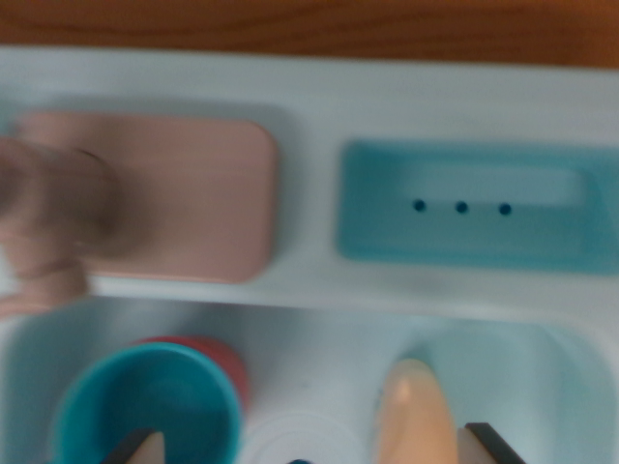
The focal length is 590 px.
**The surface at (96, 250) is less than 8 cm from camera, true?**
no

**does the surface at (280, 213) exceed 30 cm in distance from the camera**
no

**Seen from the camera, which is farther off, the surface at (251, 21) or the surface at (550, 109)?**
the surface at (251, 21)

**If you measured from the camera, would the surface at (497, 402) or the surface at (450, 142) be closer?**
the surface at (450, 142)

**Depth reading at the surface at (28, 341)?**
20.8 cm

